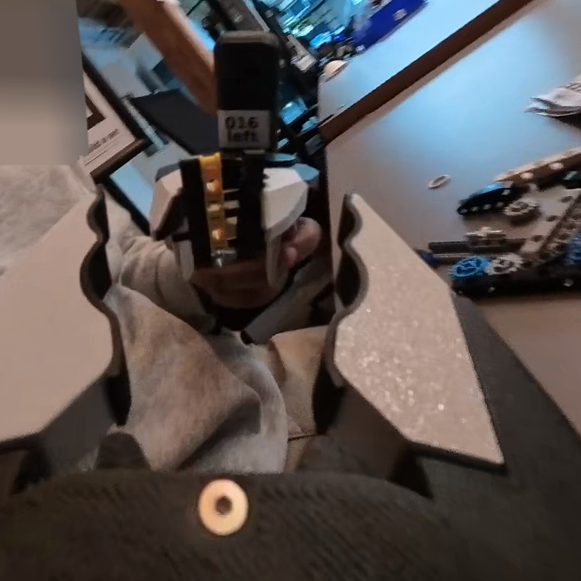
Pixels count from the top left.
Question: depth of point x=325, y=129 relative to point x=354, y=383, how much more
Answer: about 72.2 centimetres

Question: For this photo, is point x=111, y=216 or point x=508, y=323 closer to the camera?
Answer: point x=508, y=323

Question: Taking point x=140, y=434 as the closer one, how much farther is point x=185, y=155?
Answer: about 426.0 centimetres

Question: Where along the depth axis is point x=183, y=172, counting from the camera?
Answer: about 14.9 centimetres

